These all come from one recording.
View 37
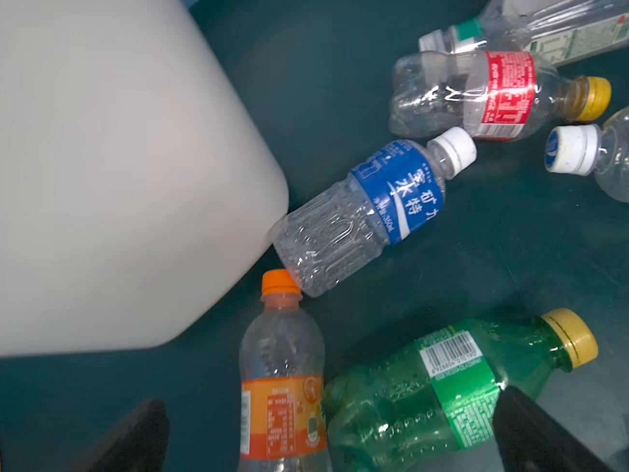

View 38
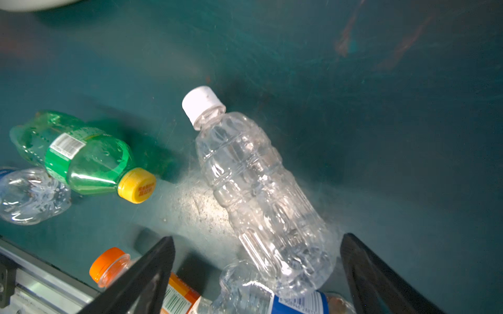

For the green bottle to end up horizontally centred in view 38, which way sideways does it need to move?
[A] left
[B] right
[B] right
